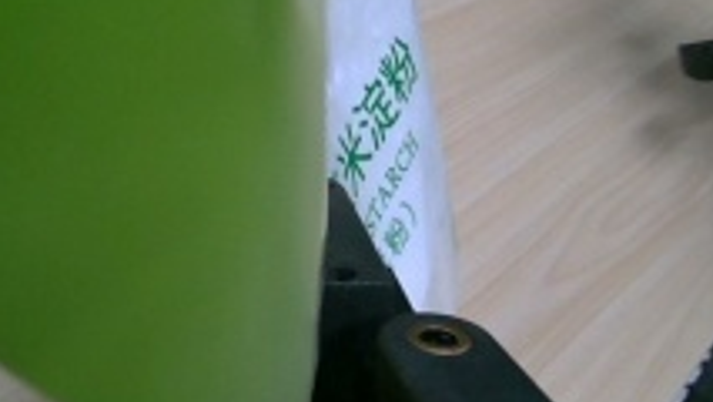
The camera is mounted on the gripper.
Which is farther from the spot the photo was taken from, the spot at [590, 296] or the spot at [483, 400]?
The spot at [590, 296] sits farther back.

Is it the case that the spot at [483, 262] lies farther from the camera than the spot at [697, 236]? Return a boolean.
False

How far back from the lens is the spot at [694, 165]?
About 414 mm.

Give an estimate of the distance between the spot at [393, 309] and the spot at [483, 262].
I get 214 mm.

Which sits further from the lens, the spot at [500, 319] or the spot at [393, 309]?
Probably the spot at [500, 319].

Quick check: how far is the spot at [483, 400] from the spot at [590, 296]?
Somewhere around 263 mm.

